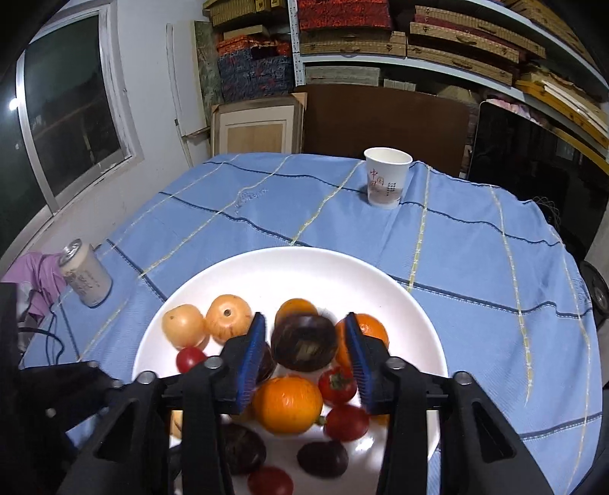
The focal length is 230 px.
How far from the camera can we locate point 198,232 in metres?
0.335

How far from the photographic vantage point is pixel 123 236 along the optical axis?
0.343 m

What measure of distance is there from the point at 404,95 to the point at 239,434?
1230mm

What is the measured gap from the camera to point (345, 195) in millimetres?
381

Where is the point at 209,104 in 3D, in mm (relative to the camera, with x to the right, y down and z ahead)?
(-639, -1027, 1206)

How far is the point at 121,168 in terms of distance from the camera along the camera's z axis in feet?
2.962

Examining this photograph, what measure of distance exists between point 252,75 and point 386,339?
1.553 m

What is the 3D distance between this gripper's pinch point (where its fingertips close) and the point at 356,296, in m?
0.098

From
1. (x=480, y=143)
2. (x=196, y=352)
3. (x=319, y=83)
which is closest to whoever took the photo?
(x=196, y=352)

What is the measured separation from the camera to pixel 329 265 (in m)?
0.228

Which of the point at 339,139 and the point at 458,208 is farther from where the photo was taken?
the point at 339,139

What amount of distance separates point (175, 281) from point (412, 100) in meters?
1.148

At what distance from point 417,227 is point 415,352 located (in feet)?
0.673

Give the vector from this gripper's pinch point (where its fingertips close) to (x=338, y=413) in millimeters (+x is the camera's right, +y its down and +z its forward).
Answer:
(20, 66, 2)

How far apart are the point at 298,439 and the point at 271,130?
131.6 cm

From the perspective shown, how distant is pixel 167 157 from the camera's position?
3.723 ft

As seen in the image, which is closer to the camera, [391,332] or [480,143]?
[391,332]

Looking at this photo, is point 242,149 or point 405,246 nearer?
point 405,246

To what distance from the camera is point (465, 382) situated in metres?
0.060

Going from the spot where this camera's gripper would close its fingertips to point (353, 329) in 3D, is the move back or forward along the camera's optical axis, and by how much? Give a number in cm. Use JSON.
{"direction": "back", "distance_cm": 2.7}

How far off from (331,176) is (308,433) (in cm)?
41.2

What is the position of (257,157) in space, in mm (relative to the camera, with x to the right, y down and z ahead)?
(-122, -253, 535)

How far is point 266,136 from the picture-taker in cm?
116.0

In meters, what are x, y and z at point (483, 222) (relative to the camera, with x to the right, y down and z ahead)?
(0.296, -0.062, 0.305)

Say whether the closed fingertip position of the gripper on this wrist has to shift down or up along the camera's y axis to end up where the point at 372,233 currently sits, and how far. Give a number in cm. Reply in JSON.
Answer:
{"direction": "up", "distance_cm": 7.3}

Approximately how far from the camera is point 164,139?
41.88 inches

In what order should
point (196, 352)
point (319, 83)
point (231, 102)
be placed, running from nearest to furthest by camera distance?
point (196, 352), point (319, 83), point (231, 102)
